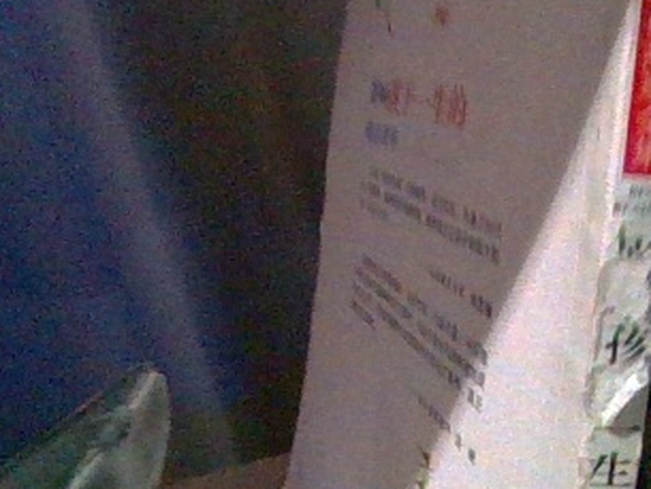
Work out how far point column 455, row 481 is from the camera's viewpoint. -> 15 cm
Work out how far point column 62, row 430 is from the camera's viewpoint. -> 9 cm
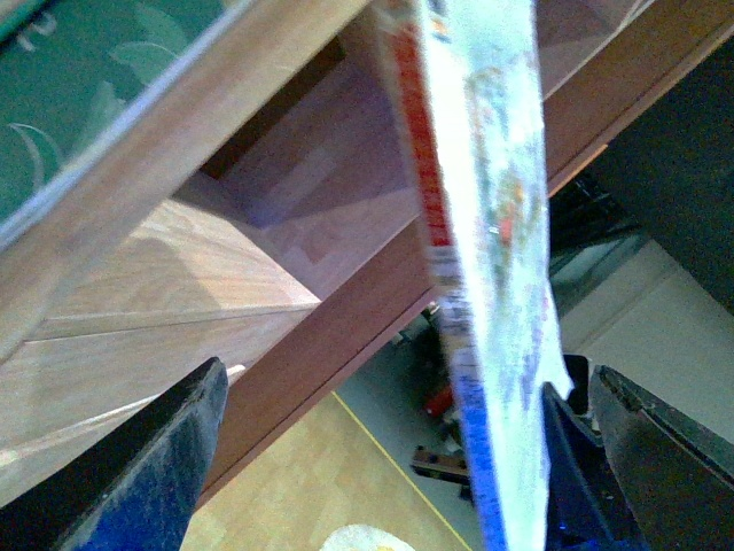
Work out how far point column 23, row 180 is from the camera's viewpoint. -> 18 cm
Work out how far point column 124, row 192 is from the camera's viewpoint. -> 20 cm
